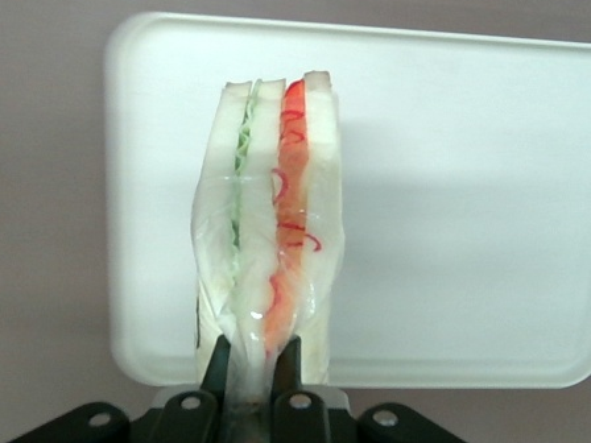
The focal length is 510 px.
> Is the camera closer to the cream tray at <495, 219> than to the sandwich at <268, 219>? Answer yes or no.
no
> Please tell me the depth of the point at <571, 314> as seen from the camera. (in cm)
approximately 40.9 cm
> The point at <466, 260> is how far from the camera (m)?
approximately 0.391 m
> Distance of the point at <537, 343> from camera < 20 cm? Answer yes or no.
no
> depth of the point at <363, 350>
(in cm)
approximately 40.4 cm
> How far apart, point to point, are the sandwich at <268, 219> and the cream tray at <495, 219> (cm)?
approximately 27.8 cm
